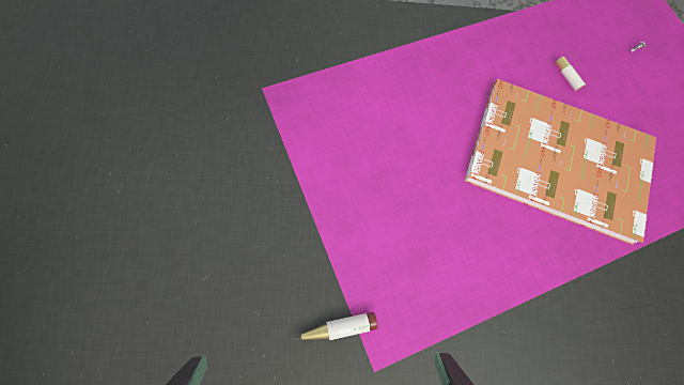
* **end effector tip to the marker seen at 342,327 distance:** 280 mm.
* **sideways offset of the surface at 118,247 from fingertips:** 243 mm to the left.
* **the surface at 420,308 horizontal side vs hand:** Right.
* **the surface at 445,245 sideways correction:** 131 mm to the right.
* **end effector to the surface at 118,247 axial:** 284 mm.
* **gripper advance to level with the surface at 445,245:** 314 mm.
